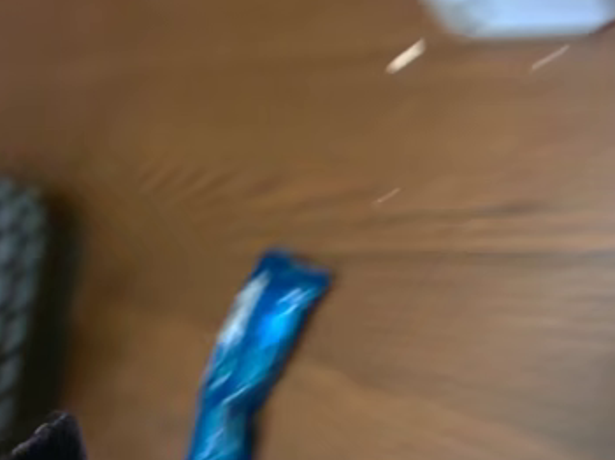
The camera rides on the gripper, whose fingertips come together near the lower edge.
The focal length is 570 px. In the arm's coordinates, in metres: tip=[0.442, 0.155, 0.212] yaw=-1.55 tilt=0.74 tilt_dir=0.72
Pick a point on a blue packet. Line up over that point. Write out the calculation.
Blue packet: pixel (283, 288)
Going straight down, the gripper lands at: (585, 349)
Offset right in the picture ≈ -0.178 m
Offset up in the picture ≈ 0.032 m
Picture right, in the arm's axes = (cos(yaw), sin(yaw)) = (cos(-1.55), sin(-1.55)) = (0.021, -1.000)
Picture up, in the arm's axes = (-sin(yaw), cos(yaw)) = (1.000, 0.021)
Move = offset right × picture right + offset up × picture up = -0.178 × (0.021, -1.000) + 0.032 × (1.000, 0.021) = (0.028, 0.179) m
Target = tip + move = (0.442, 0.155) + (0.028, 0.179) = (0.470, 0.334) m
Distance to move = √(0.028² + 0.179²) = 0.181 m
Lined up to begin with (within 0.02 m)? 0.181 ≥ 0.02, so no
